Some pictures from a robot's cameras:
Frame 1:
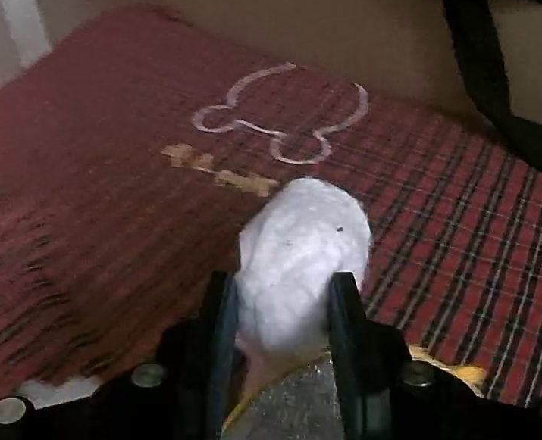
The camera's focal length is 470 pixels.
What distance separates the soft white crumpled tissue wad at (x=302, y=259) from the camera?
12.0 centimeters
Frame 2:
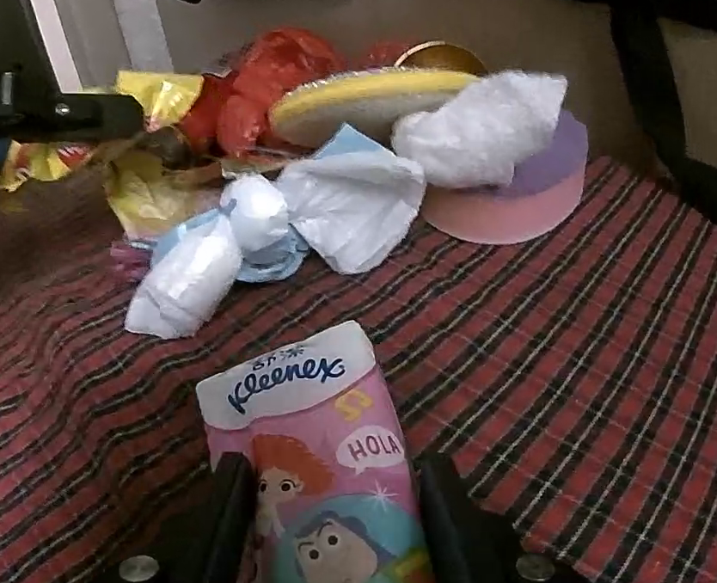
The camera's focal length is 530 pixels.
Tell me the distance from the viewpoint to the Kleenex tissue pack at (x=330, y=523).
10.1 centimeters
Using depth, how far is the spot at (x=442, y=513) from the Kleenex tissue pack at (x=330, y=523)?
2.4 centimeters
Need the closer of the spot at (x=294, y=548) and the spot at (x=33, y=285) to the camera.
The spot at (x=294, y=548)
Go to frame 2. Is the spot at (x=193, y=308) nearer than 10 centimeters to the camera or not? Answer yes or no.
No
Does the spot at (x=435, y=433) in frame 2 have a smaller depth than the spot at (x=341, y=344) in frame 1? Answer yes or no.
No
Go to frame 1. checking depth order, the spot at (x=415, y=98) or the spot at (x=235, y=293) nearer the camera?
The spot at (x=235, y=293)
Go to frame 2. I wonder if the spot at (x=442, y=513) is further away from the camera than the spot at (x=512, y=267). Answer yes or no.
No
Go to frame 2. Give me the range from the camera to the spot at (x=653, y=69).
24.1 centimeters
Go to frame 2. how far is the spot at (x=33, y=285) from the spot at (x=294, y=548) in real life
22.4 centimeters
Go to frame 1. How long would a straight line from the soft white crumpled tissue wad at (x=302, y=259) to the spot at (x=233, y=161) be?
17.9 centimeters
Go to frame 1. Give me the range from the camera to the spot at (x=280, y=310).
11.9 centimeters
